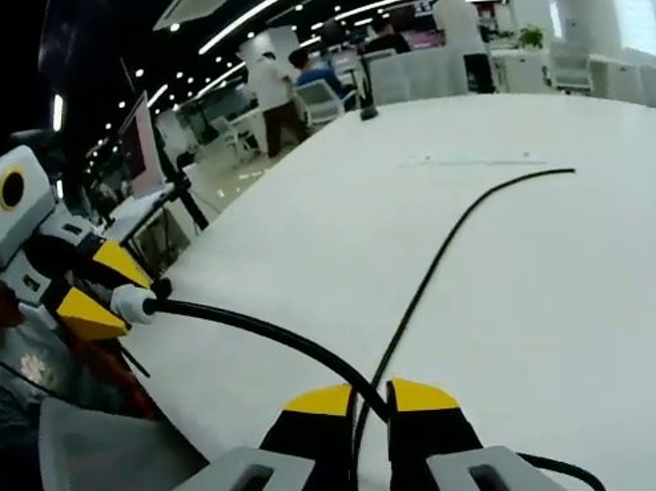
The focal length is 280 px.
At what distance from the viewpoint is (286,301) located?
0.361m

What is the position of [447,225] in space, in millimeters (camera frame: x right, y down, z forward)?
(162, -27, 357)

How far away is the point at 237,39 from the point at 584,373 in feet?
21.519

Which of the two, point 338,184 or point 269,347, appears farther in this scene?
point 338,184

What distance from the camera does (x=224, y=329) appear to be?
0.363m

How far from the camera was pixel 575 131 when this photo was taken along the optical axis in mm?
426

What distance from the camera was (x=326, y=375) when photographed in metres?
0.254

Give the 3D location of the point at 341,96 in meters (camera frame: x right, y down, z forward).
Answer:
(0.104, -1.558, 2.653)

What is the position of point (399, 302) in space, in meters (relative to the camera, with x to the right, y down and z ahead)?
(0.076, 0.062, 0.290)

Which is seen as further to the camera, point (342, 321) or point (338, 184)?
point (338, 184)

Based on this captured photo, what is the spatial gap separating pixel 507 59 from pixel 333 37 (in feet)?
7.167

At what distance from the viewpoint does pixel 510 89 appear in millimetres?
2271

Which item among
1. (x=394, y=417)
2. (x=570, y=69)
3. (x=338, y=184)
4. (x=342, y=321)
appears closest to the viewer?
(x=394, y=417)

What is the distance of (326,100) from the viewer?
8.656ft

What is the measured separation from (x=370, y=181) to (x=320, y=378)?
39.7cm

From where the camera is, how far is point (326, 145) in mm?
860

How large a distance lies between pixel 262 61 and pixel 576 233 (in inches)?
146.48

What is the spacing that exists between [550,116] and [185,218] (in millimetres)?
2144

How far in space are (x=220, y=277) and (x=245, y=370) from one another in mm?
221

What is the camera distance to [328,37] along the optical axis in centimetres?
297.0

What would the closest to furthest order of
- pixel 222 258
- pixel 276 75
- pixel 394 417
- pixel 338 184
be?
pixel 394 417 < pixel 222 258 < pixel 338 184 < pixel 276 75

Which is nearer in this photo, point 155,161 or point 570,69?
point 155,161

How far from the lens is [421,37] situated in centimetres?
243.7
